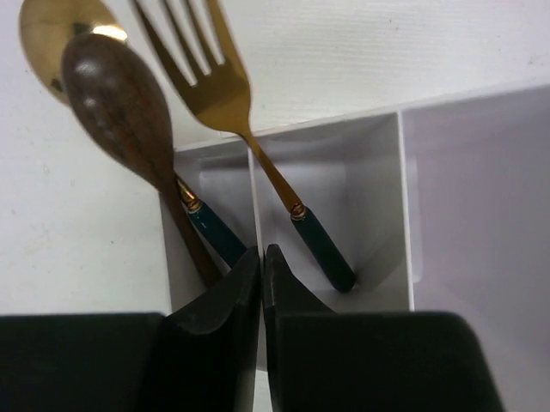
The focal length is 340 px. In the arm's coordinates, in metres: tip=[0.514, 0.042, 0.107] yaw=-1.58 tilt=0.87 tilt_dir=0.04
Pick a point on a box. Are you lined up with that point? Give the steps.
Box: pixel (370, 177)
Spot straight below the gripper: (274, 239)
Offset right in the image ≈ 0.054 m
Offset up in the image ≈ 0.035 m
Image right, in the arm's axes = (cos(yaw), sin(yaw)) = (cos(-1.58), sin(-1.58)) = (-0.009, -1.000)
Image up, in the arm's axes = (-sin(yaw), cos(yaw)) = (1.000, -0.009)
Move = offset right · image right + offset up · image up = 0.054 · (-0.009, -1.000) + 0.035 · (1.000, -0.009) = (0.035, -0.054) m
New position = tip + move = (0.514, 0.042) + (0.035, -0.054) = (0.549, -0.012) m
Length of the move = √(0.035² + (-0.054)²) = 0.064 m
Lined up (within 0.02 m)? 0.064 ≥ 0.02, so no
